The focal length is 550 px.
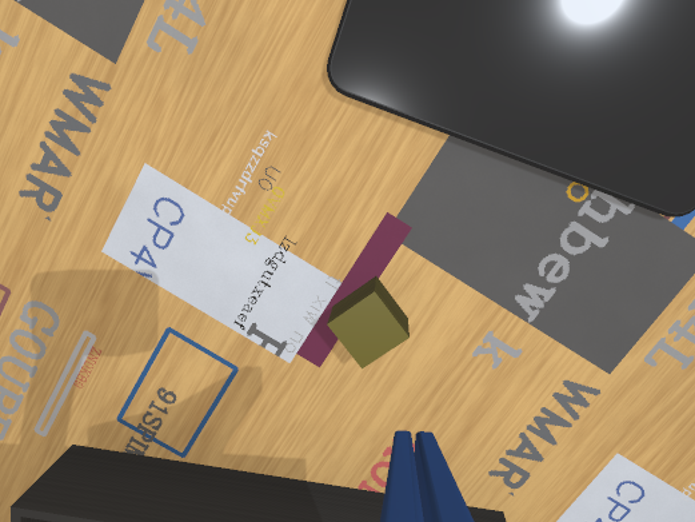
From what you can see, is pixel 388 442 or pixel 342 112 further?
pixel 388 442

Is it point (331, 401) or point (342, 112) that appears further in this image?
point (331, 401)

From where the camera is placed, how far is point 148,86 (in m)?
0.233

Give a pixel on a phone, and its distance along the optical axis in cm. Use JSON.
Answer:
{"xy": [559, 67], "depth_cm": 21.2}

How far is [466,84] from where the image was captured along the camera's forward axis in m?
0.216

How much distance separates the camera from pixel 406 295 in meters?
0.246

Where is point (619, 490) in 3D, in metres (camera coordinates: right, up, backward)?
(0.131, -0.110, -0.260)

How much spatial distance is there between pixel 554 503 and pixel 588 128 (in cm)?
17.7

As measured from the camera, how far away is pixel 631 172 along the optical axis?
0.218 m

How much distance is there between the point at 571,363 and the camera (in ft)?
0.812

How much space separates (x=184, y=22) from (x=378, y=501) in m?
0.230

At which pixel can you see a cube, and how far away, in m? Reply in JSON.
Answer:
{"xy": [368, 322], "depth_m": 0.225}

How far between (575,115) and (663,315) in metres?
0.097

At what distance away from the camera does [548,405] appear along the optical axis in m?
0.253

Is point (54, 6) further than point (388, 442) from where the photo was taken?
No

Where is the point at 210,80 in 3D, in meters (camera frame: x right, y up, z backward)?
(-0.056, 0.074, -0.231)

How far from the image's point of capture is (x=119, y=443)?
27.6 cm

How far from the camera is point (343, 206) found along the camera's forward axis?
0.783 feet

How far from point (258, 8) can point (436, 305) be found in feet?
0.470
